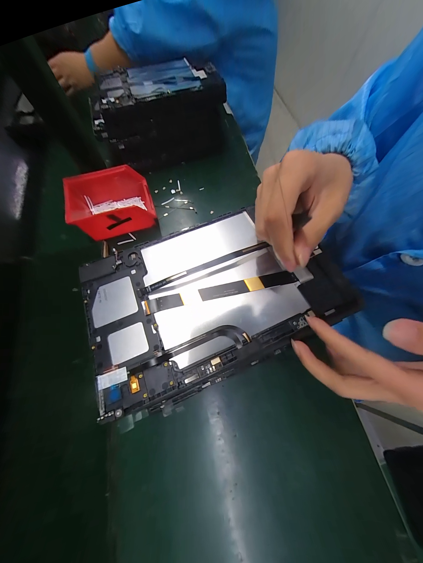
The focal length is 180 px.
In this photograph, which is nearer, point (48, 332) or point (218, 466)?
point (218, 466)

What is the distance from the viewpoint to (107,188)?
0.374m

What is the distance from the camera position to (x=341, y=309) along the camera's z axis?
0.547ft

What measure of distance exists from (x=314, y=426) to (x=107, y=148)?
62.6 centimetres

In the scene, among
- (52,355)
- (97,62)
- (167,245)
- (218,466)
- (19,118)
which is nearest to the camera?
(167,245)

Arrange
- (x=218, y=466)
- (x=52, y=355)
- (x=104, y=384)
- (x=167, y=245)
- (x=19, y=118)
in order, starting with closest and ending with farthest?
(x=104, y=384) → (x=167, y=245) → (x=218, y=466) → (x=52, y=355) → (x=19, y=118)

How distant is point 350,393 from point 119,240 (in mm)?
416

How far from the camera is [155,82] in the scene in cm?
38.5

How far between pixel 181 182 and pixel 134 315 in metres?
0.376

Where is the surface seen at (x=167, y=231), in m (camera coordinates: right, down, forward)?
(-0.091, -0.105, 0.379)

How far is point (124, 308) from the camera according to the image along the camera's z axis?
173 mm

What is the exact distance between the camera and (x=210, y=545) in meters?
0.220

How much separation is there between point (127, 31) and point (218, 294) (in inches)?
26.73

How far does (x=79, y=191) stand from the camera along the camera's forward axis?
0.364 m

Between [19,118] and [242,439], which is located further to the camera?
[19,118]

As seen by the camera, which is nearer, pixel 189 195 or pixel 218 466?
pixel 218 466

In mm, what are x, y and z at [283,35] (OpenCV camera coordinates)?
(233, -798, 589)

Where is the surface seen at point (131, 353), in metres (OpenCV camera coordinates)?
(-0.068, 0.062, 0.156)

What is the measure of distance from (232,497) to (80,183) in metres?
0.562

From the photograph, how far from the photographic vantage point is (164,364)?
150 millimetres

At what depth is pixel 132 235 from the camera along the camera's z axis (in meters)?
0.378

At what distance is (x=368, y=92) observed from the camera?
0.237 m

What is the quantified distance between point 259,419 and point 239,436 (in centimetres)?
3.6
